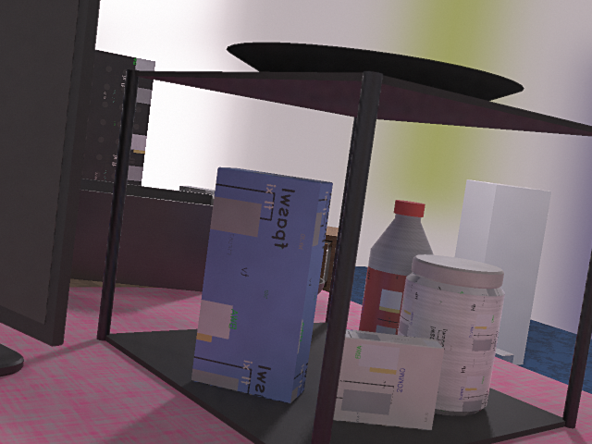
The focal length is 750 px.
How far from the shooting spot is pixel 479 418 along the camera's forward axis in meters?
0.637

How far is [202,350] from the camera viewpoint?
2.086 ft

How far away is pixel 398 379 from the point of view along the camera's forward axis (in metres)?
0.587

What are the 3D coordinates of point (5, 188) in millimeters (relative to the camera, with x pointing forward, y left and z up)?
(494, 189, 22)

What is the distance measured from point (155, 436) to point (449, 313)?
0.840 ft

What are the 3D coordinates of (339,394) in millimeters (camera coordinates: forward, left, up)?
(586, -35, -136)

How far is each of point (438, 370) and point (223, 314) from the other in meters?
0.183

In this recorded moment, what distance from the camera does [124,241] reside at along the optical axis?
1.013 m

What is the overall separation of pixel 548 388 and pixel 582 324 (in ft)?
0.506

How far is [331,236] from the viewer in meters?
2.309

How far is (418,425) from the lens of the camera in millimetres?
591

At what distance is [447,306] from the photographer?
0.621 m

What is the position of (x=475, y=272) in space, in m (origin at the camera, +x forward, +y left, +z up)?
(0.621, -0.151, -0.042)

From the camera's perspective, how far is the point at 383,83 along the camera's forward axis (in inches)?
18.23

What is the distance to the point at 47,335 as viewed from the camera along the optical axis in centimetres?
46.3

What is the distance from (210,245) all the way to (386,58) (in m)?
0.214

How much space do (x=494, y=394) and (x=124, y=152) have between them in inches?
16.80

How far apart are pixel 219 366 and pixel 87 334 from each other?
0.194 m
